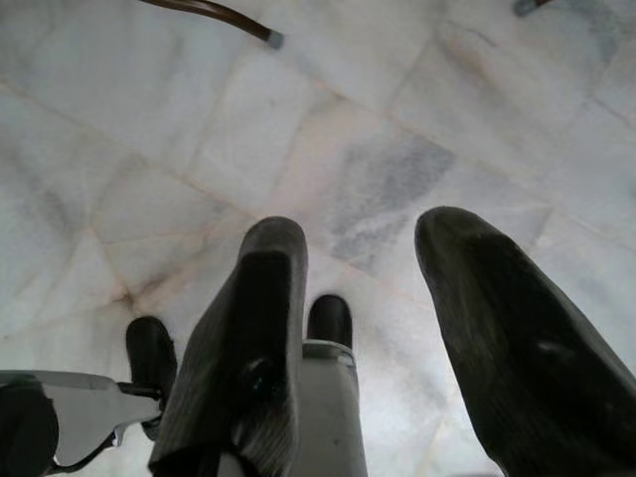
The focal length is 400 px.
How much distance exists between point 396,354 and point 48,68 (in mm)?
825

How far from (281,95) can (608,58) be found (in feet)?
1.87

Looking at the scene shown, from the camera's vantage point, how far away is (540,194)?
64.8 cm

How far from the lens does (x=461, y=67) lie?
0.69 meters

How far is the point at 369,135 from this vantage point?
673 millimetres

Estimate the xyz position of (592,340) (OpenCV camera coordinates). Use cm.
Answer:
(4.3, 1.6, 6.1)

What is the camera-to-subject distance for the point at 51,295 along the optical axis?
66.6 centimetres

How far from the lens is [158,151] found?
0.69 metres

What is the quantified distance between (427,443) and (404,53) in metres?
0.65

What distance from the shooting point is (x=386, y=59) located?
69.1cm

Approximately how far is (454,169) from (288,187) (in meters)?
0.27

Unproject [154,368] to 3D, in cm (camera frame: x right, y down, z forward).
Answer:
(-24.1, 19.9, 59.7)

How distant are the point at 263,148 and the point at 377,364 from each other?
401 mm

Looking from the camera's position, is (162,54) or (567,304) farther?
(162,54)

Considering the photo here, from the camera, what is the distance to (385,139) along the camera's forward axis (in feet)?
2.18

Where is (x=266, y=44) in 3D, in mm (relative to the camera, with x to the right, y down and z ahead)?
(-85, -337, 699)

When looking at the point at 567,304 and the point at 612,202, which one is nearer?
the point at 567,304

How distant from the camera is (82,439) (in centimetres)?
36.3

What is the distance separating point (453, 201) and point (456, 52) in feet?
0.88

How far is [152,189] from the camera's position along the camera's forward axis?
2.207 ft
